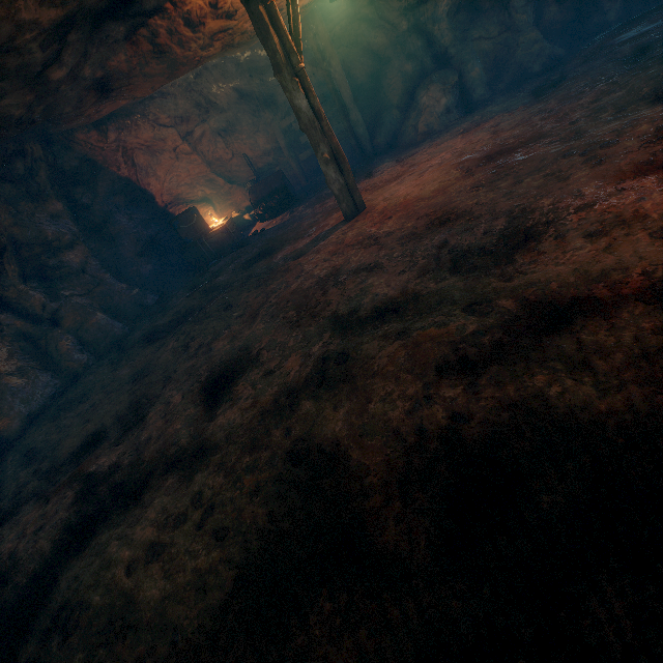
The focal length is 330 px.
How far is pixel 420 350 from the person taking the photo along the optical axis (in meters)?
3.11

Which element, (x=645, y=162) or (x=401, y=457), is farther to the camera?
(x=645, y=162)

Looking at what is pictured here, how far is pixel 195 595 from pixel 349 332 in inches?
112

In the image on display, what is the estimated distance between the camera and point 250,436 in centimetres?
345

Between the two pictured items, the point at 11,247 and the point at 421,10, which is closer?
the point at 11,247

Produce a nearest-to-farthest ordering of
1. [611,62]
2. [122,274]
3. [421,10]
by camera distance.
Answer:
[611,62] → [421,10] → [122,274]

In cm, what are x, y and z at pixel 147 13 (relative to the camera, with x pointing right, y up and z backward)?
(-336, 581, -607)

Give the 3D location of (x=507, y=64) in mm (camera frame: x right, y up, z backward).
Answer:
(5483, 8330, -10352)

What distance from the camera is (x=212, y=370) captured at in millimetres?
5051

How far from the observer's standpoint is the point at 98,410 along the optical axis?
19.1 feet

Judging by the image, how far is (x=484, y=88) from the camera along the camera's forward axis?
1030 centimetres

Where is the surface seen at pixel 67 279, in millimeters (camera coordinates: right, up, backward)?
(-7872, 1562, -9898)

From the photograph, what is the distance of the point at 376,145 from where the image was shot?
11.9m

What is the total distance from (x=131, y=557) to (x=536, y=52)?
48.3 feet

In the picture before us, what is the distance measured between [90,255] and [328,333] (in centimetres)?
982

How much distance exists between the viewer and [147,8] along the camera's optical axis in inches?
235

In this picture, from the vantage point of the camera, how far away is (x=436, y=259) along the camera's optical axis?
4.38 metres

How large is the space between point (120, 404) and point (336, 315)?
4.03 meters

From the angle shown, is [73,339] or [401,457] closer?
[401,457]

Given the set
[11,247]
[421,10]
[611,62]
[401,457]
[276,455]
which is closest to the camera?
[401,457]

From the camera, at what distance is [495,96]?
10.1 metres

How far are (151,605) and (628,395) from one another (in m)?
3.64

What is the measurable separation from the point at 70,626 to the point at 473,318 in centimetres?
421
